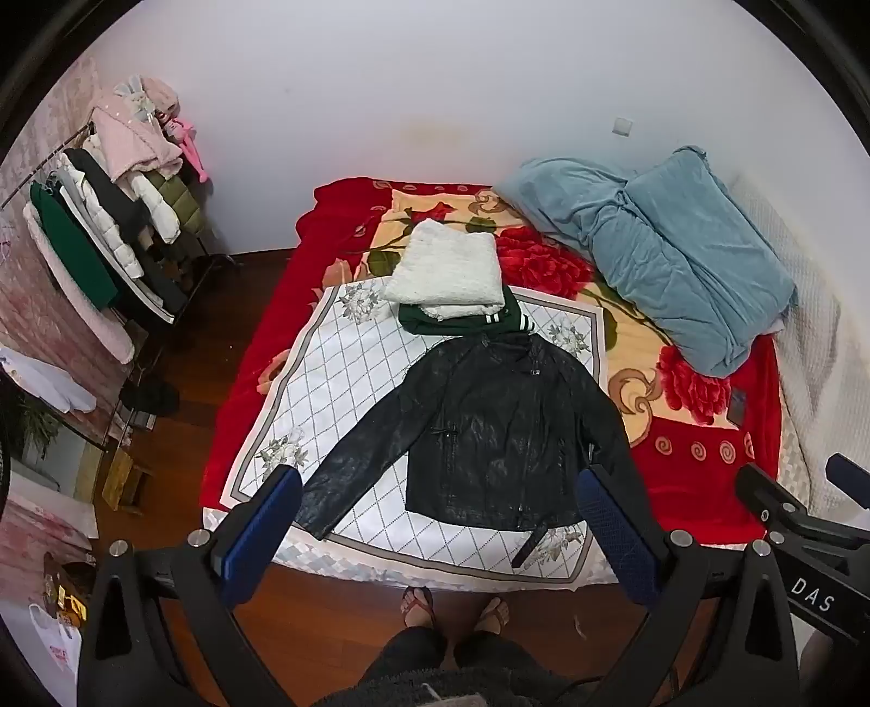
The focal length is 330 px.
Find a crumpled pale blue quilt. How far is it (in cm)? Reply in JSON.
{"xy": [680, 256], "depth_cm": 96.9}
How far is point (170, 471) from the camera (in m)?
1.25
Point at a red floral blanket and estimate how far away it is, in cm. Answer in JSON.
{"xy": [702, 463], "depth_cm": 78.8}
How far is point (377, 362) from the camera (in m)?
1.04
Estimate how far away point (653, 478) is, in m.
0.78
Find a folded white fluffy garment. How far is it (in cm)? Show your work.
Pixel: (446, 272)
Opposite edges: (401, 260), (501, 284)
Apparent size = sqrt((501 - 401)^2 + (284 - 260)^2) = 103 px
True size: about 32.9 cm
Distance = focal length * true size / apparent size = 330 * 32.9 / 103 = 105.4 cm
